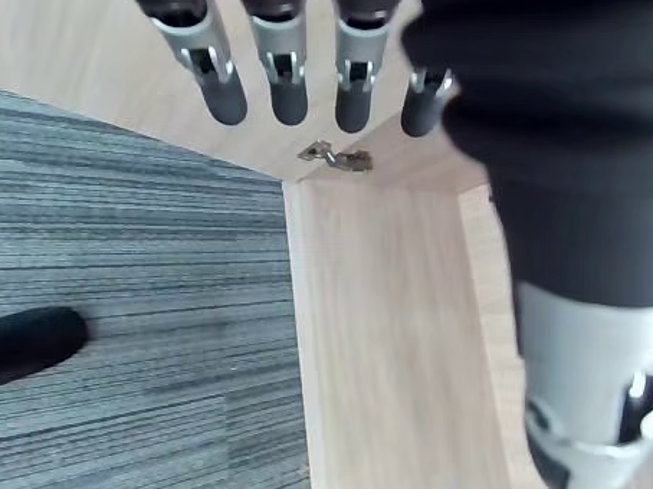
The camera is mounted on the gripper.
Need depth of pixel <206, 437> from the camera. Give it in m. Tell me briefly. 0.581 meters.
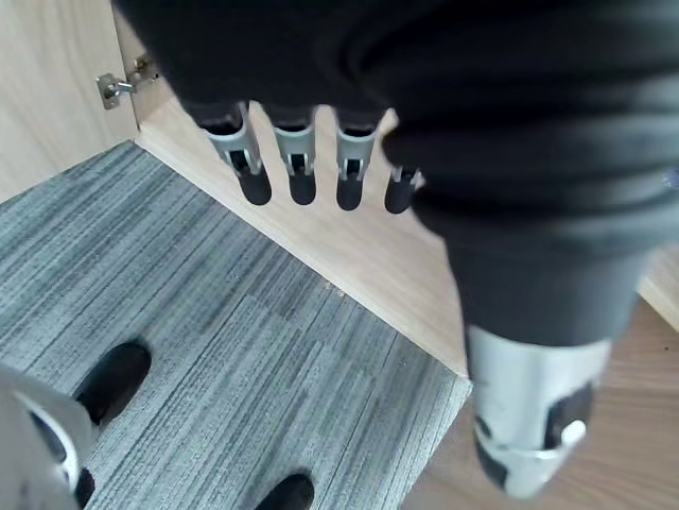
Need depth of pixel <232, 432> from the camera. Give it in m. Tell me briefly. 0.524 meters.
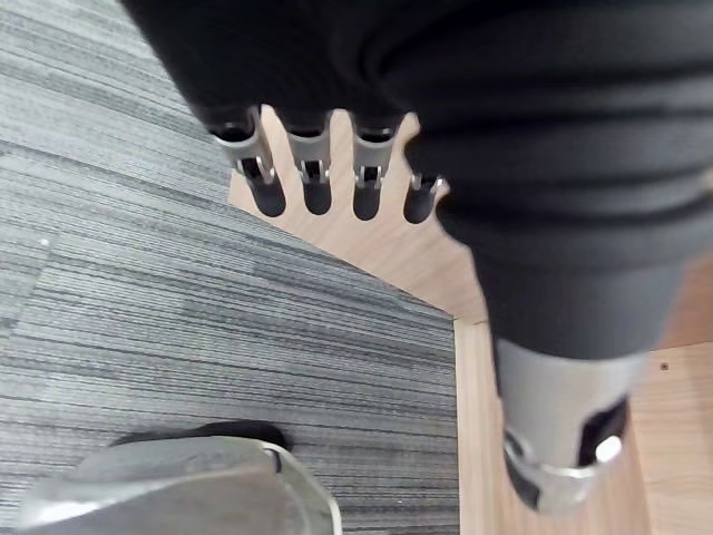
Need depth of pixel <520, 426> from the camera. Give it in m. Tell me briefly. 0.067 meters.
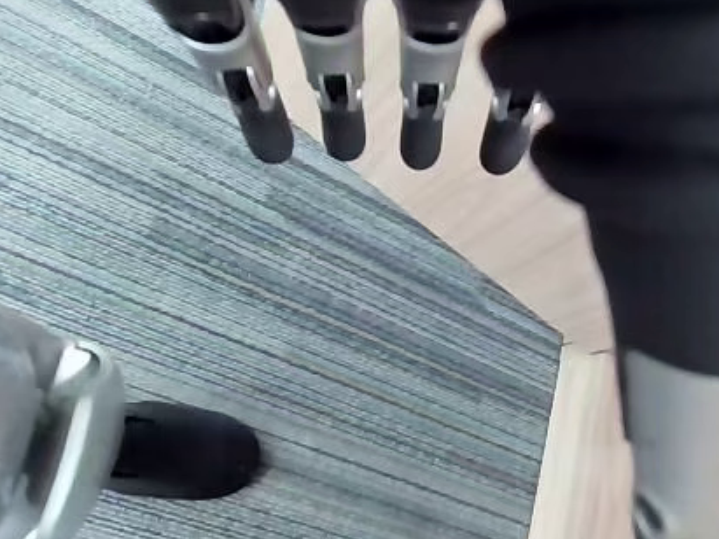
Need depth of pixel <93, 160> from the camera. Give it in m. Tell me briefly. 0.476 meters.
